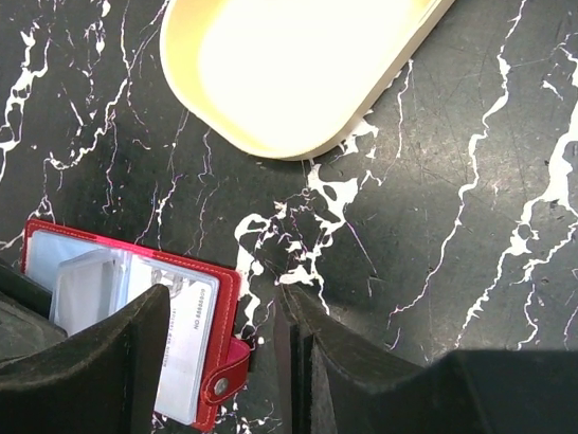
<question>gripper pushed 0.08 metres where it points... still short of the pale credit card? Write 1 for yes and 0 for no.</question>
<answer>0</answer>
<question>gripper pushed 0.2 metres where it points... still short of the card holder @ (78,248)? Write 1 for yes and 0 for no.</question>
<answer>0</answer>
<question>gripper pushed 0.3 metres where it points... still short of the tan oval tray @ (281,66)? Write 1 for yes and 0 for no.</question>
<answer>0</answer>
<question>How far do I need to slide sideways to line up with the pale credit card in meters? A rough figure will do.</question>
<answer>0.02 metres left</answer>
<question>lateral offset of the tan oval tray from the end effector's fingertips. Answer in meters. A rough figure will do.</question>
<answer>0.03 metres right</answer>
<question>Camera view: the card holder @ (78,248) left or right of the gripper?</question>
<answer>Left</answer>
